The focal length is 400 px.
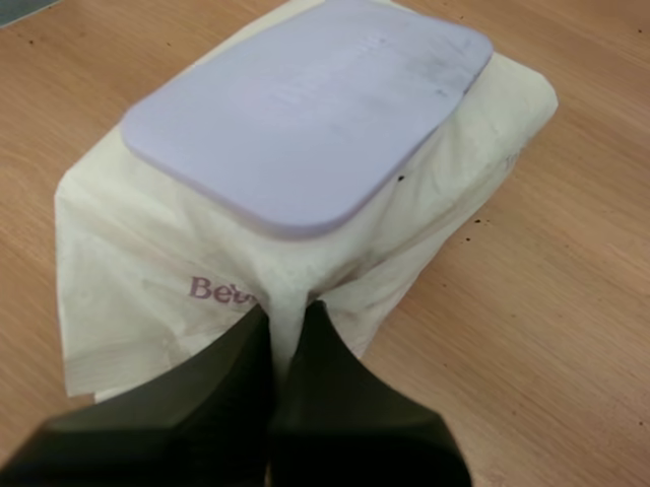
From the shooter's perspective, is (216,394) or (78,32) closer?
(216,394)

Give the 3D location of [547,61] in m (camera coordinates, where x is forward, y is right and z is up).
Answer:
(0.272, 0.150, 0.126)

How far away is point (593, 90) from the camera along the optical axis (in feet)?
0.866

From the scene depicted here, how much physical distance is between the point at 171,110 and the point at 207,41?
14.8 cm

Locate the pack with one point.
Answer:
(153, 245)

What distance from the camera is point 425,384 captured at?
0.159 metres

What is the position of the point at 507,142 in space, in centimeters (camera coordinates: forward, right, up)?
(14.5, 6.4, 3.7)

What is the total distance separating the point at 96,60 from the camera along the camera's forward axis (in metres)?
0.210

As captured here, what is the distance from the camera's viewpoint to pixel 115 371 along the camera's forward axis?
0.143 metres

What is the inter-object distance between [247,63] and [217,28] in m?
0.140

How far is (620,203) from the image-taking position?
0.221 m

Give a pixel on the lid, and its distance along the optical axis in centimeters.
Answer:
[306, 101], 11.6 centimeters

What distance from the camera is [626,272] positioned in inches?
7.85

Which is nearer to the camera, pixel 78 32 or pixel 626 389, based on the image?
pixel 626 389

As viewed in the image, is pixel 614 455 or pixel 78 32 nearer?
pixel 614 455

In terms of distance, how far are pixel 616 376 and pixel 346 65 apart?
0.174 meters

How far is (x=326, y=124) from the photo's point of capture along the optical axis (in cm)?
11.2

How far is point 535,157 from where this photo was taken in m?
0.228

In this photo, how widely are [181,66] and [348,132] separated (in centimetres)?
15.4
